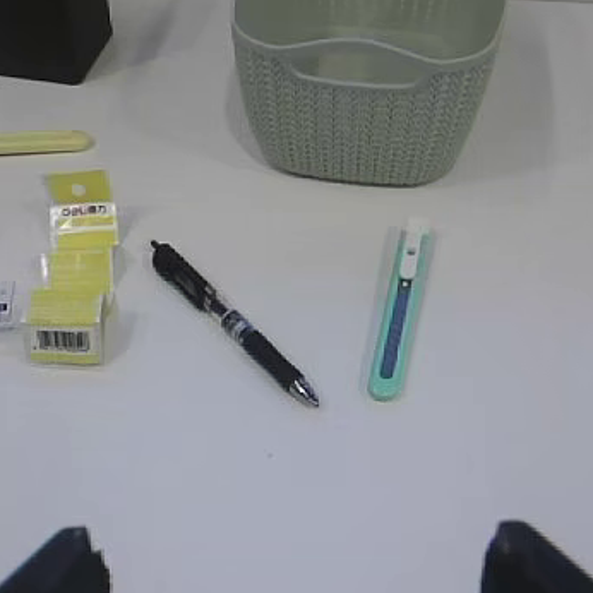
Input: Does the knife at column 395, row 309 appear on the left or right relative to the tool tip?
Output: right
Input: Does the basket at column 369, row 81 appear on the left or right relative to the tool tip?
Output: right
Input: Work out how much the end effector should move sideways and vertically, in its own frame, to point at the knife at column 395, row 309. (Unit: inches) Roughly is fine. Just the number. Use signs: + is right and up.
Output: [2, -3]
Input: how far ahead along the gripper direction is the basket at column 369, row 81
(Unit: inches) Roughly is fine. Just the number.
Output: 15
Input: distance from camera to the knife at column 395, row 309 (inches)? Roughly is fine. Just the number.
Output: 17
